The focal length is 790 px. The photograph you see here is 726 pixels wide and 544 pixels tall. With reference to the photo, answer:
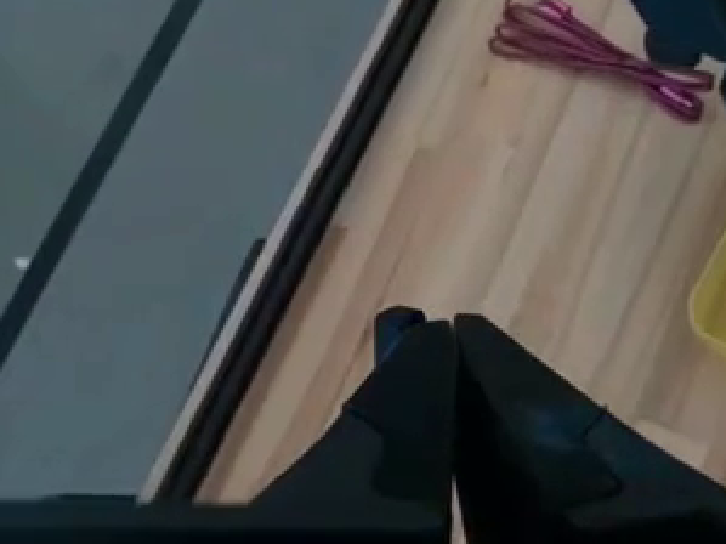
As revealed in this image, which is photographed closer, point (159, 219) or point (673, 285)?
point (673, 285)

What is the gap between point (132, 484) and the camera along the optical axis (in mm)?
1526

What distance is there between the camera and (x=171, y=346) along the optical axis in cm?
157.7

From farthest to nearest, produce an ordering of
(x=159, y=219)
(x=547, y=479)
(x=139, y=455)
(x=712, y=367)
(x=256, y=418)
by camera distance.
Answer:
(x=159, y=219) > (x=139, y=455) > (x=256, y=418) > (x=712, y=367) > (x=547, y=479)

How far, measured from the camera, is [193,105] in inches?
67.90

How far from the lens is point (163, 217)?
1.668 metres

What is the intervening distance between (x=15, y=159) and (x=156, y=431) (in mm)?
779

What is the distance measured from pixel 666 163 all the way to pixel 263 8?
139.2 cm

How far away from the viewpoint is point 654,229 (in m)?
0.509

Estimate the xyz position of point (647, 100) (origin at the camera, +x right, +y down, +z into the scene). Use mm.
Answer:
(198, -119, 534)

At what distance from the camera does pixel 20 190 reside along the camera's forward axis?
5.990 feet

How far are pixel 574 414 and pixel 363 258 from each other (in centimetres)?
49.9

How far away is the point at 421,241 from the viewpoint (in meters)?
0.561

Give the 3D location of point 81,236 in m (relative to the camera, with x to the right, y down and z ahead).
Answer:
(-0.613, -0.078, 1.729)

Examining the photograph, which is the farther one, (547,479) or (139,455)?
(139,455)

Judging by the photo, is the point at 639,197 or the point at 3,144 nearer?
the point at 639,197

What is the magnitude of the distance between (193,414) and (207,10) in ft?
4.684

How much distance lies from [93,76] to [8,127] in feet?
0.816

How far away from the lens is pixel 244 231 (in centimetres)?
159.3

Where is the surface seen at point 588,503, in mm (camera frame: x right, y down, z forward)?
(17, 18, 60)

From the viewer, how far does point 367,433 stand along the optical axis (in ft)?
0.233

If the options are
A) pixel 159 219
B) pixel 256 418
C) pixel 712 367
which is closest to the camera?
pixel 712 367

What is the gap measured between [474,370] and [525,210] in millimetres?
469
